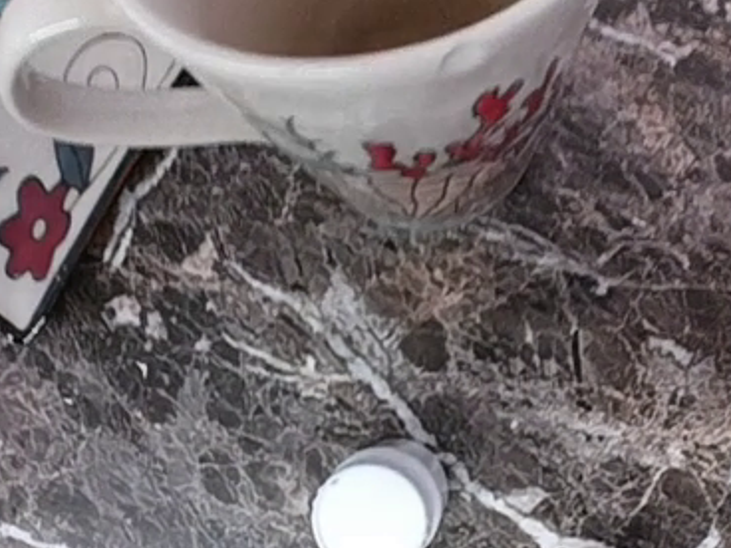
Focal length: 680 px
| true distance the point at [219, 423] to the point at [261, 429] (millimetres) | 15 |
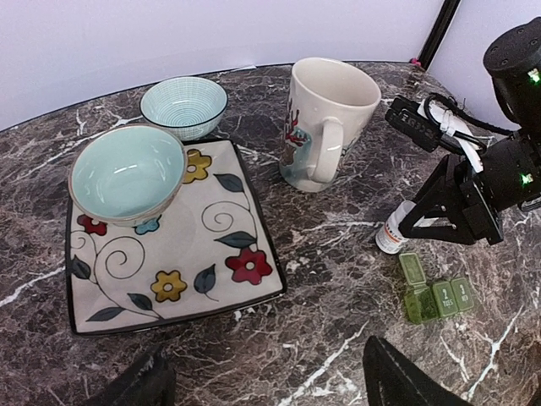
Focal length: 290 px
| true distance the point at [140, 235] to the point at [237, 84] (millimetres) | 315 |
